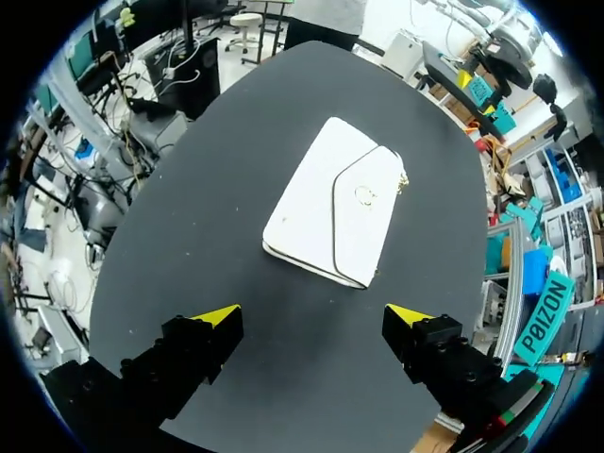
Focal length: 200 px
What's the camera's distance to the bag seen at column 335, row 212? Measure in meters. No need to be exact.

0.22 m

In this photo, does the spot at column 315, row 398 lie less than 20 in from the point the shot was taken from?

yes

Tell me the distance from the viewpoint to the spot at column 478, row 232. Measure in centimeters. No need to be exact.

37 cm

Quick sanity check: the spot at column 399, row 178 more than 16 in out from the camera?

no

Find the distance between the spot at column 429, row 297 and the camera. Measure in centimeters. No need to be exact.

29 cm

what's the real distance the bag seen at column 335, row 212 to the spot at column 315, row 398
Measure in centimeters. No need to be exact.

25 cm

